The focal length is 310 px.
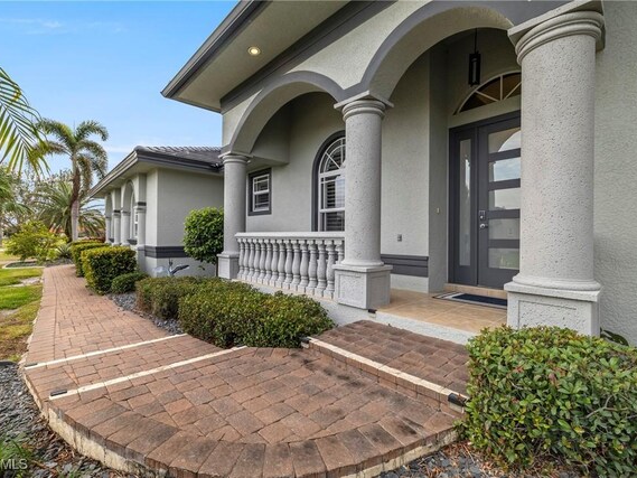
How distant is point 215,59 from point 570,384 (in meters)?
6.34

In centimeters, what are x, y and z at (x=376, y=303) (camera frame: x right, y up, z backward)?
(77, -87, -419)

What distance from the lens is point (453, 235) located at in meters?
5.34

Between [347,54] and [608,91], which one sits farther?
[347,54]

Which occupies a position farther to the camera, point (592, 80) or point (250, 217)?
point (250, 217)

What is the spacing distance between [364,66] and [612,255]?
139 inches

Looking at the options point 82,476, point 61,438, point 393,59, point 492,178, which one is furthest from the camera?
point 492,178

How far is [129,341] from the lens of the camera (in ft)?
14.2

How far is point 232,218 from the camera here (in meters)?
6.61

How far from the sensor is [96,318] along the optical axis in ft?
18.6

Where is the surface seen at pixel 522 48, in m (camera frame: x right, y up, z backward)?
(1.90, 1.78, -2.99)

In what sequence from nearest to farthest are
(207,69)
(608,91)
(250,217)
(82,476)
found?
(82,476) → (608,91) → (207,69) → (250,217)

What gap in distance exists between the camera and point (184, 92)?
6.51m

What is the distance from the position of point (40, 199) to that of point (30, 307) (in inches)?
951

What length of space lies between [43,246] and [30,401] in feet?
62.7

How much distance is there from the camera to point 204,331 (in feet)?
14.0

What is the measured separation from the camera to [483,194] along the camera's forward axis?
4.97 metres

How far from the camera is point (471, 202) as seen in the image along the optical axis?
5.11 metres

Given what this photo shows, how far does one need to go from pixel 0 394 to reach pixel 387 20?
19.8 ft

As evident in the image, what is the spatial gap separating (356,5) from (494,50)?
2262 mm

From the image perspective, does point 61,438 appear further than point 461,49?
No

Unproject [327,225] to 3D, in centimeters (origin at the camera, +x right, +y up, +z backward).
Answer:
(19, 31, -721)

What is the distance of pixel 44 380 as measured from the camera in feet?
9.87
